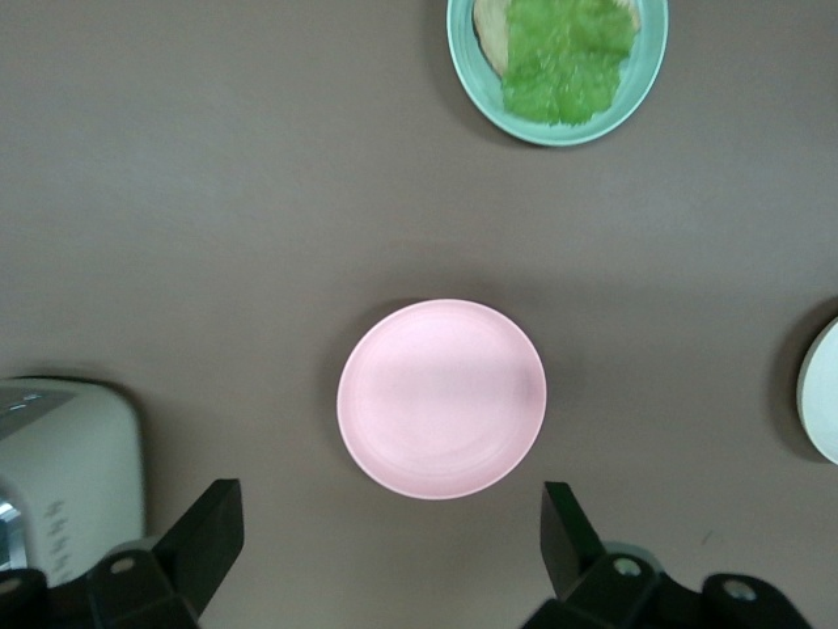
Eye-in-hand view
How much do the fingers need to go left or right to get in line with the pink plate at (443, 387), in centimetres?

2.9 centimetres to the right, roughly.

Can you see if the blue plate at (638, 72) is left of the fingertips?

nope

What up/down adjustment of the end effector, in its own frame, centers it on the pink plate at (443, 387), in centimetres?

Shift 3.1 centimetres down.

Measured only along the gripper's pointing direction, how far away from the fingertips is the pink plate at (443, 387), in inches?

Around 12.7 inches forward.

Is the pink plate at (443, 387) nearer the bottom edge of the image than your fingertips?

Nope.

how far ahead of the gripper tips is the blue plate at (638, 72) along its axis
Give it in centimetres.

30.7 centimetres.

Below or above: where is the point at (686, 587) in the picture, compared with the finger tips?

The point at (686, 587) appears below the finger tips in the picture.

